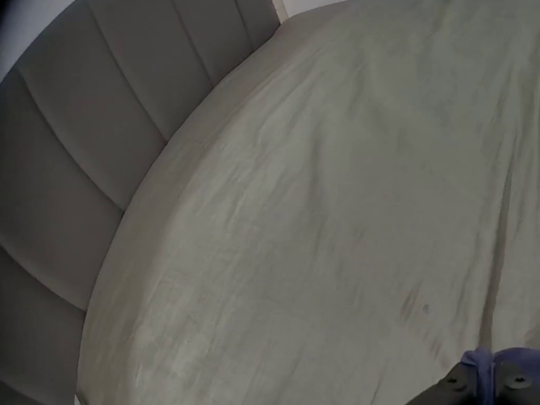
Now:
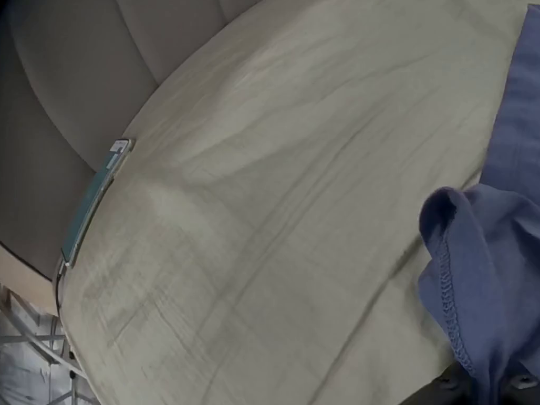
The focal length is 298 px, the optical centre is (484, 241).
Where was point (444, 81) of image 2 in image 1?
out of view
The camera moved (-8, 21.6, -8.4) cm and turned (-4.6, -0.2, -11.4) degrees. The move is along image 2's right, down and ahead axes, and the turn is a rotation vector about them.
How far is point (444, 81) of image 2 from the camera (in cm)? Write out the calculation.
In image 1: out of view, so can't triangulate
Estimated depth ≈ 20.5 cm
